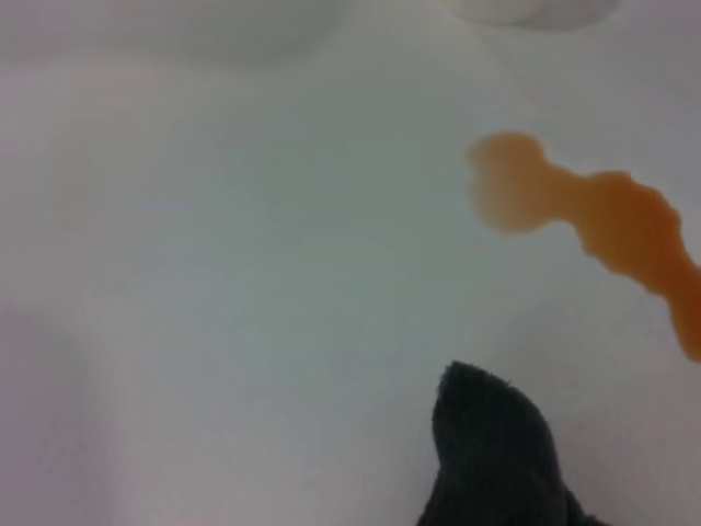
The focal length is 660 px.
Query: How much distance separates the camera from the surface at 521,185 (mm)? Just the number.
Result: 257
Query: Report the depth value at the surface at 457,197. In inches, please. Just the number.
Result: 10.0
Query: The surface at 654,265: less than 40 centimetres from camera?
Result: yes
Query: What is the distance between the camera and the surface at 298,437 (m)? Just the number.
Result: 0.217
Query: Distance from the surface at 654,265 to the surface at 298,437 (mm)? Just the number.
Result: 141
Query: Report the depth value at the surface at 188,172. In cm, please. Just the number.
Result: 26.1
